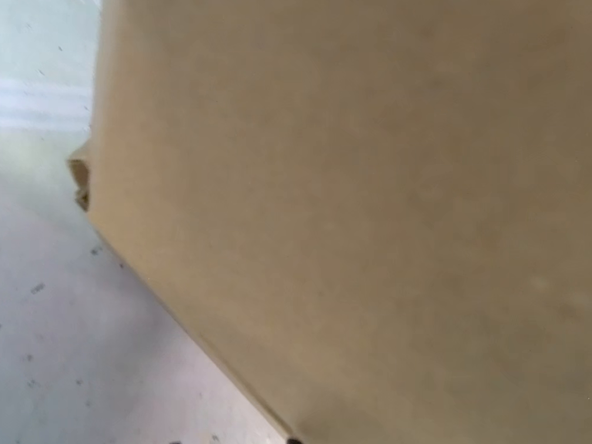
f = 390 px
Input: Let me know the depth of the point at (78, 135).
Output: The range from the camera to the point at (78, 135) is 138 millimetres.
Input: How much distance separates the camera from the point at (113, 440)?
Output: The point at (113, 440) appears at a camera distance of 122 millimetres.
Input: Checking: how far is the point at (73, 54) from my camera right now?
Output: The camera sees the point at (73, 54) at a depth of 143 millimetres.
